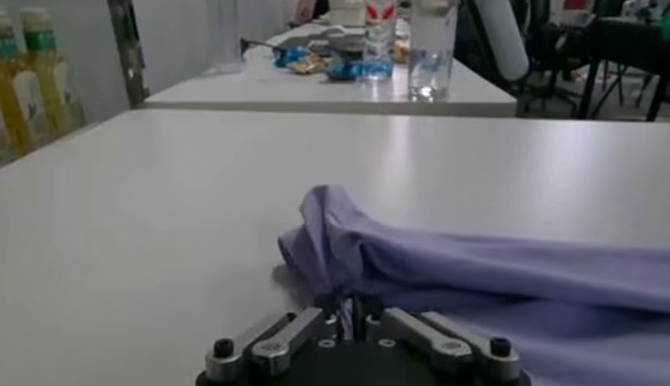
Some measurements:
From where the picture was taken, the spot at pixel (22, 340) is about 0.198 m away.
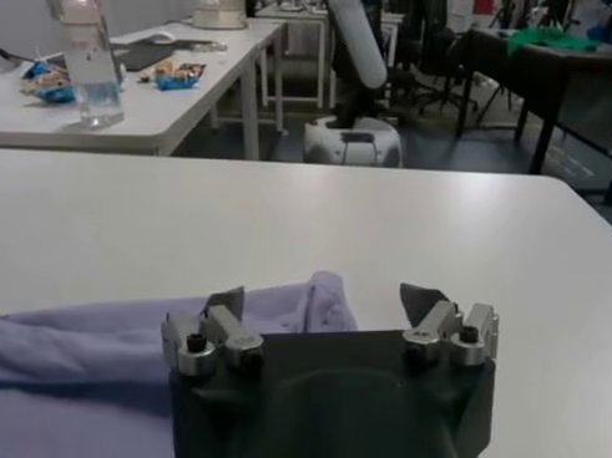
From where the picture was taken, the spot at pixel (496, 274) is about 0.375 m away.
